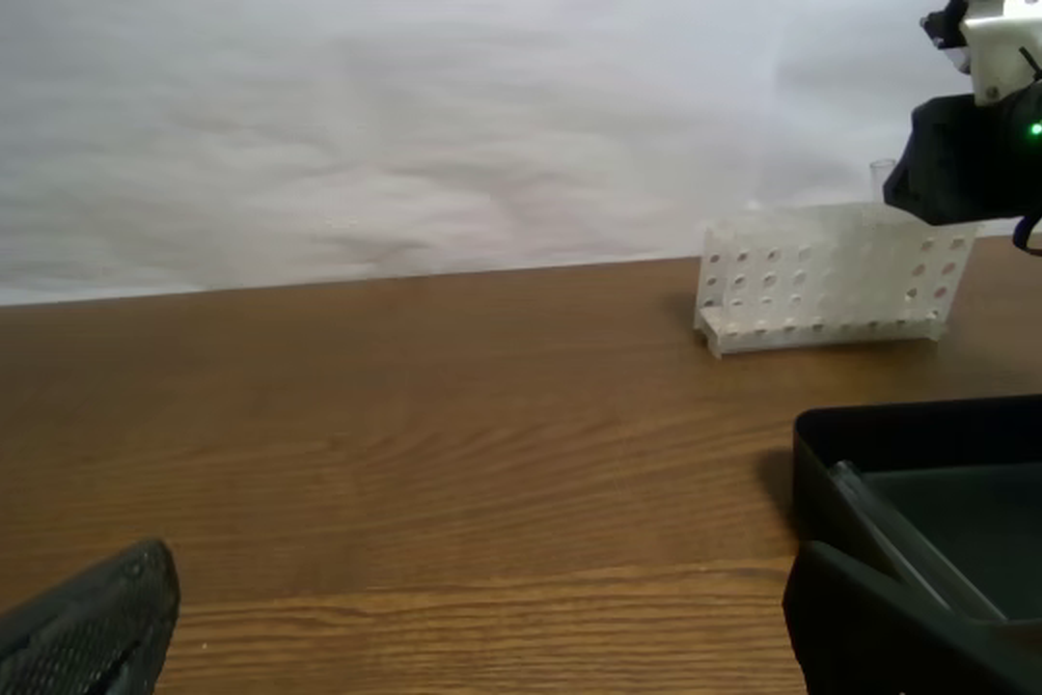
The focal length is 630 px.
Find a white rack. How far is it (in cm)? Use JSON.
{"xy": [830, 273], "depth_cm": 44.5}
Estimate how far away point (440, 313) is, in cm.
56.5
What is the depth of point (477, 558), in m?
0.320
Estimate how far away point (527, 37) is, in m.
0.533
